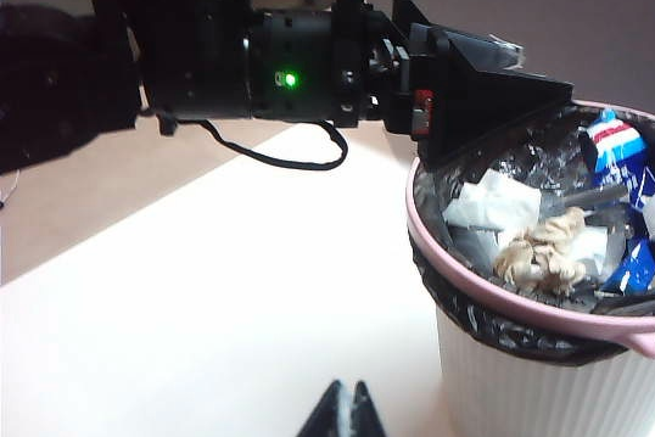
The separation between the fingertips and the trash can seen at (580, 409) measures thirty-three centimetres.
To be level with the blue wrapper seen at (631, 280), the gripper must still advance nineteen centimetres.
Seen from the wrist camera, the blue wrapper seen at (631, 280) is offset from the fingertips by fifteen centimetres right.
